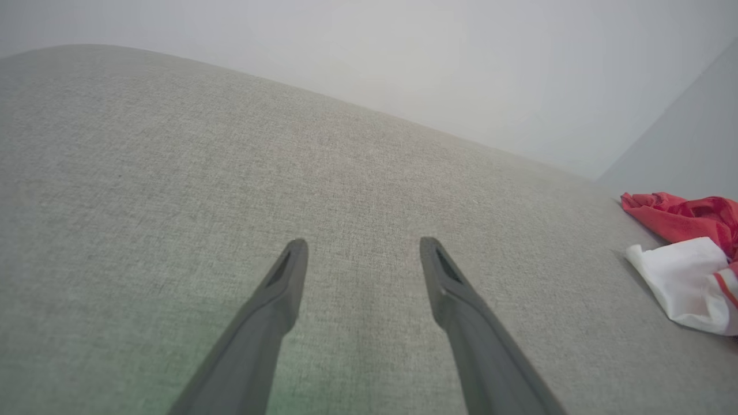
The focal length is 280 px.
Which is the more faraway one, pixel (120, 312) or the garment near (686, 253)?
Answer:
The garment near (686, 253)
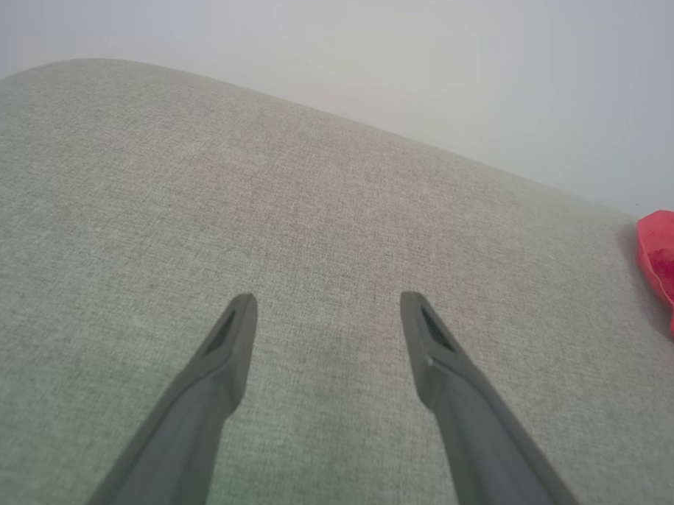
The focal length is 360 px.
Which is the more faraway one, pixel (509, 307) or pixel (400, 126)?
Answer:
Pixel (400, 126)
